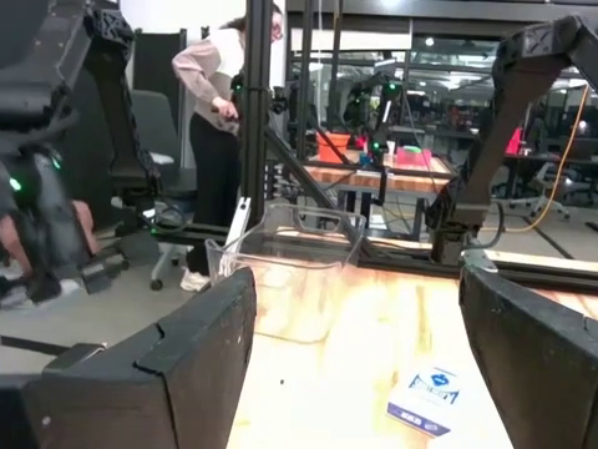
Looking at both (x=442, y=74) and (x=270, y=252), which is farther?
(x=442, y=74)

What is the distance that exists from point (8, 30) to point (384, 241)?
278.0 cm

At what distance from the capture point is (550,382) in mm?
68

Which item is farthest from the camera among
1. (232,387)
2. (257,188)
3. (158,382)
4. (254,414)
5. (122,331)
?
(122,331)

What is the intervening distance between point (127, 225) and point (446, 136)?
404.7cm

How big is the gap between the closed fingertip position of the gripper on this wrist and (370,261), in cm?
63.7

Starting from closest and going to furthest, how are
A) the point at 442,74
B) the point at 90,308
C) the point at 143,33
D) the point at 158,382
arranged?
the point at 158,382
the point at 90,308
the point at 143,33
the point at 442,74

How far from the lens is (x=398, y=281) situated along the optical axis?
2.245 feet

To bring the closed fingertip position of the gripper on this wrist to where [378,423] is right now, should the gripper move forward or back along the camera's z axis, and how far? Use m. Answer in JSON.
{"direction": "forward", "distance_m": 0.263}

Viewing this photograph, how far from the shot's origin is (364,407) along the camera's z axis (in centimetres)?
39.0

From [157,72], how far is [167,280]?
2.096m

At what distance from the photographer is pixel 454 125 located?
4.224 metres

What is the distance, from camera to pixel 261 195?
73.7cm

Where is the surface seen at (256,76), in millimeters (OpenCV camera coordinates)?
(-70, -247, 682)

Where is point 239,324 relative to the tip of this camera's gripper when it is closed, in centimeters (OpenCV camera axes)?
(-3.1, 0.5, -1.7)

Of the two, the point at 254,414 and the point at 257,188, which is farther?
the point at 257,188

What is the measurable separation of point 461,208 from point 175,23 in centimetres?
389.0

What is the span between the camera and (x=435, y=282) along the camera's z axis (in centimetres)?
68.3

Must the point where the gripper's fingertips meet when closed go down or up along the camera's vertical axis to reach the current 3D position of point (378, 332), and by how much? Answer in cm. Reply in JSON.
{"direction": "down", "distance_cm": 12.2}

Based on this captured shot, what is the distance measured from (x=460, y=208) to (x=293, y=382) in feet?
1.282

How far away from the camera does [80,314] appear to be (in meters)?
2.197

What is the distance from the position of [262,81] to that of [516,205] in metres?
4.335

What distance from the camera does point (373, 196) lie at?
1.714 metres

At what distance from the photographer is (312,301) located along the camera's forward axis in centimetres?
48.5

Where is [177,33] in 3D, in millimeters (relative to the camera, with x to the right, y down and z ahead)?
(-1064, -1689, 3632)

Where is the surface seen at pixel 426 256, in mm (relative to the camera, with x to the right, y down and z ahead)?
(241, 59, 747)

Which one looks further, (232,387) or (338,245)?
(338,245)
